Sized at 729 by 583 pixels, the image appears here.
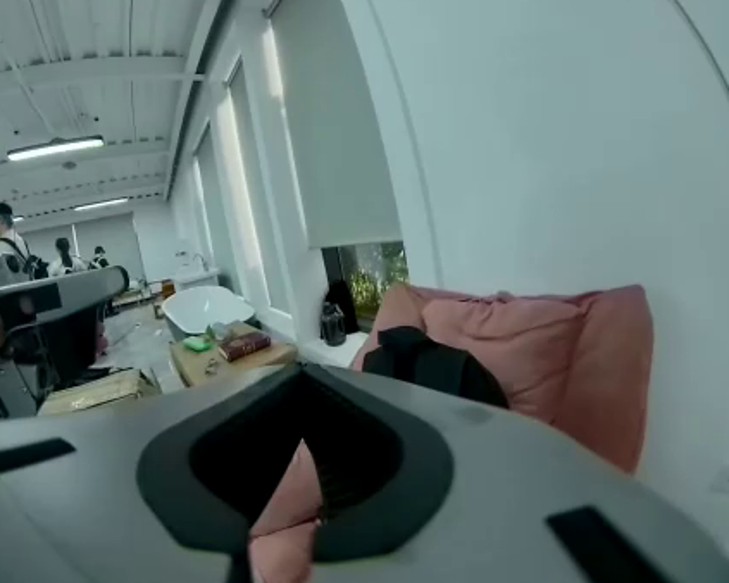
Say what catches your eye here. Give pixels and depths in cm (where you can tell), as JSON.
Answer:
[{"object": "backpack", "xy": [442, 364], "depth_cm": 40.3}, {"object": "pink seat", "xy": [567, 344]}]

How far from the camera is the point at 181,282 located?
9.133 ft

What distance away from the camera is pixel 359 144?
992 millimetres

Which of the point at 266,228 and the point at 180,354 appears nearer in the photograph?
the point at 180,354

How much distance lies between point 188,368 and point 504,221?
1.397 metres

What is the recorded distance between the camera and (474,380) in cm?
38.5

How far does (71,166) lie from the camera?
6.278 ft

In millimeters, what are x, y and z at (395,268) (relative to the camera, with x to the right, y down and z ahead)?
(170, -124, 1434)

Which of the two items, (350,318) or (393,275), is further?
(350,318)

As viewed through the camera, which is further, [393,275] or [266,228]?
[266,228]

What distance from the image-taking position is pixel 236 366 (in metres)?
1.101

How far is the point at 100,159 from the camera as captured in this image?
2394 millimetres

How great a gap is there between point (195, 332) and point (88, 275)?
1940 mm

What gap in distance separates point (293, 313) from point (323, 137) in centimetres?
102.5

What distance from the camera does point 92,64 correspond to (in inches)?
34.44

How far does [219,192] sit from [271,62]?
196.6cm

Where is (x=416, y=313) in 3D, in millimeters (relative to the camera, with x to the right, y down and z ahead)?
(151, 64, 782)

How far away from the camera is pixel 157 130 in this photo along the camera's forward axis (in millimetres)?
2613
